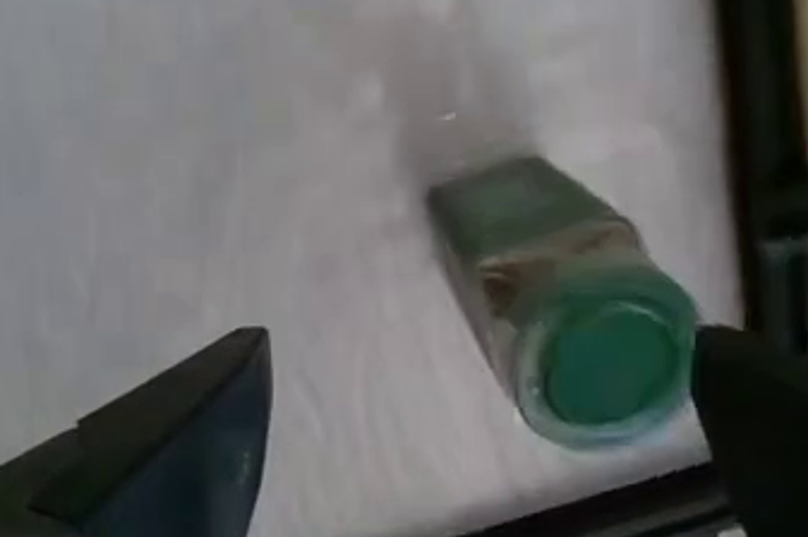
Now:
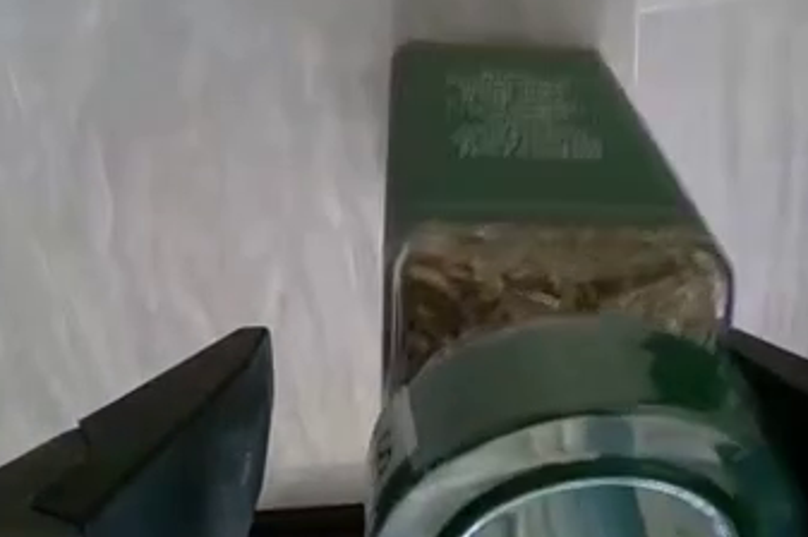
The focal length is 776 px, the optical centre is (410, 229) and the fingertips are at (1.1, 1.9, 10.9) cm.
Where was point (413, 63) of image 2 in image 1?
[440, 193]
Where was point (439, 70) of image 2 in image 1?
[459, 190]
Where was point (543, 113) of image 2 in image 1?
[520, 200]
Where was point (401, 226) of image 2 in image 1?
[469, 262]
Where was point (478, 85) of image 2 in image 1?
[482, 191]
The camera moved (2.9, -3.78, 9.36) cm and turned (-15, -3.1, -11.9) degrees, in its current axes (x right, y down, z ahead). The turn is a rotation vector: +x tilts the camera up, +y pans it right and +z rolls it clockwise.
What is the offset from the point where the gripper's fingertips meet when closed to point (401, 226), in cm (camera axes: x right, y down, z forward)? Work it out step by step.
In image 1: (469, 262)
Lens distortion: small
With the camera's turn undone = (469, 262) rotated by (15, 3.1, 11.9) degrees = (526, 74)
Shift in y = 74 - 226 = -152 px
Pixels from centre = 74 - 229 = -155 px
Depth = (focal length * move down - pixels from centre * move ahead) / shift = (776 * (-3.78) - (-155) * 9.36) / (-152) = (-2933.28 - (-1450.8)) / (-152) = -1482.48 / (-152) = 9.8 cm
Right of the camera = (x - centre x) * depth / focal length = (401 - 410) * 9.8 / 776 = -0.1 cm
Down from the camera = (y - centre y) * depth / focal length = (226 - 229) * 9.8 / 776 = 0.0 cm
Offset = (right, down, depth) - fingertips = (-0.1, 0.0, 9.8) - (1.1, 1.9, 10.9) = (-1.2, -1.9, -1.1) cm
Would the fingertips close on that exact spot? no
